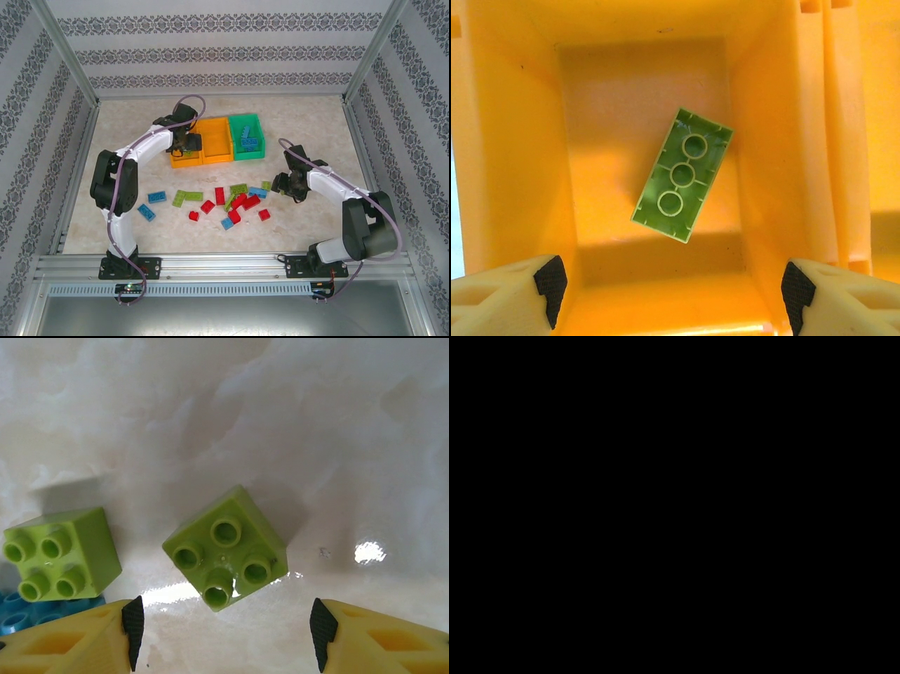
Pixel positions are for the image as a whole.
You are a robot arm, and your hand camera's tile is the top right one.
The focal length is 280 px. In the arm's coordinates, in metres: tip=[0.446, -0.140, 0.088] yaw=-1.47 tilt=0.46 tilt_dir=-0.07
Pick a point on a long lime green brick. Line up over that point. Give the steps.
Long lime green brick: at (681, 173)
Spot straight below the gripper: (665, 236)
Error right in the image: about 0.008 m
Error up in the image: about 0.032 m
Image right, in the arm's axes = (cos(yaw), sin(yaw)) = (cos(-1.47), sin(-1.47)) = (0.101, -0.995)
Image up, in the arm's axes = (-sin(yaw), cos(yaw)) = (0.995, 0.101)
Move = error right * image right + error up * image up = 0.008 * (0.101, -0.995) + 0.032 * (0.995, 0.101) = (0.033, -0.005) m
New position = tip + move = (0.446, -0.140) + (0.033, -0.005) = (0.479, -0.145) m
Distance to move = sqrt(0.033^2 + (-0.005)^2) = 0.033 m
Already lined up (within 0.02 m)? 0.033 >= 0.02, so no
